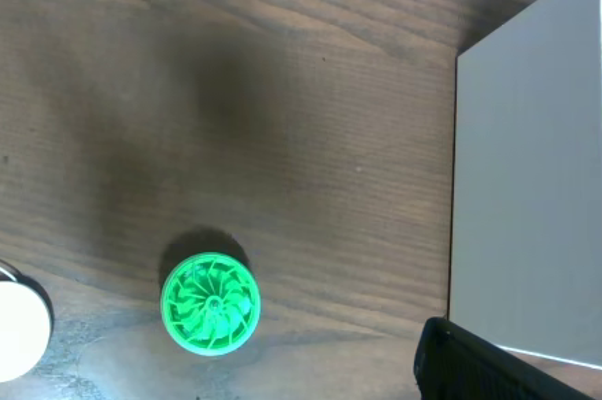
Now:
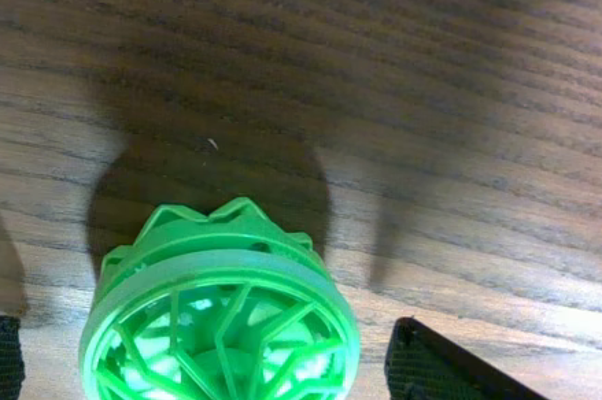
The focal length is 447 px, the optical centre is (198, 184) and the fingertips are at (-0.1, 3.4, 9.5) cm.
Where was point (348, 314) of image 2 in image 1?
[247, 274]
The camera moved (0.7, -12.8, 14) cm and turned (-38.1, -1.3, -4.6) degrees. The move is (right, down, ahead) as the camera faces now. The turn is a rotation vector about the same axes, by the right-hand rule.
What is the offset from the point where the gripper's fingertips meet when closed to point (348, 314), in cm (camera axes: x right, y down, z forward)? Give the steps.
Same point in image 1: (247, 274)
Lens distortion: small
Without the rotation = (247, 274) rotated by (38.1, 1.3, 4.6) degrees = (268, -36)
Parallax in y = -36 - 314 = -350 px
Pixels from centre = -36 - 184 = -220 px
Depth = (focal length * move down - pixels from centre * move ahead) / parallax = (447 * (-12.8) - (-220) * 14) / (-350) = (-5721.6 - (-3080)) / (-350) = -2641.6 / (-350) = 7.5 cm
Right of the camera = (x - centre x) * depth / focal length = (348 - 198) * 7.5 / 447 = 2.5 cm
Down from the camera = (y - centre y) * depth / focal length = (314 - 184) * 7.5 / 447 = 2.2 cm
Offset = (right, down, depth) - fingertips = (2.5, 2.2, 7.5) - (-0.1, 3.4, 9.5) = (2.6, -1.2, -2.0) cm
Between the fingers? no
